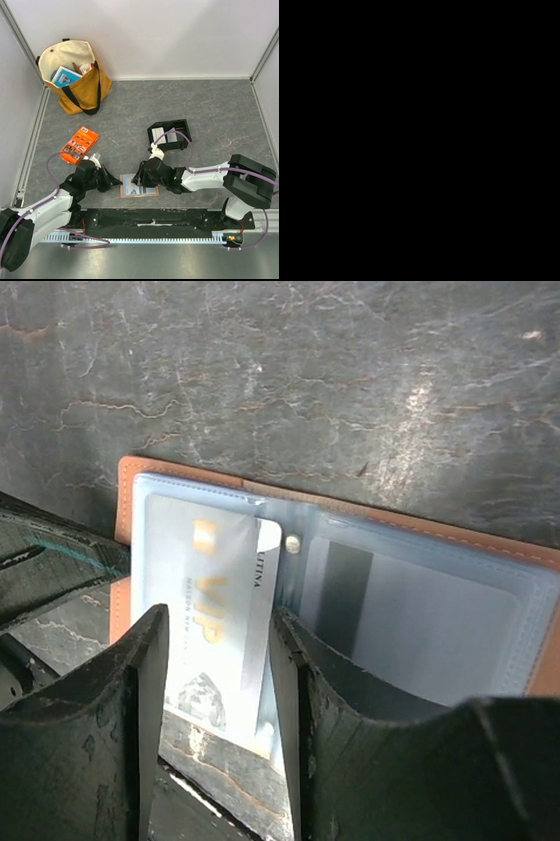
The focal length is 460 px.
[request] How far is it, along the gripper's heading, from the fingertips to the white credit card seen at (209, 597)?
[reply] 1.2 cm in the pointing direction.
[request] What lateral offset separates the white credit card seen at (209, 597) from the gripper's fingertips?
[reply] Looks like 0.3 cm left.
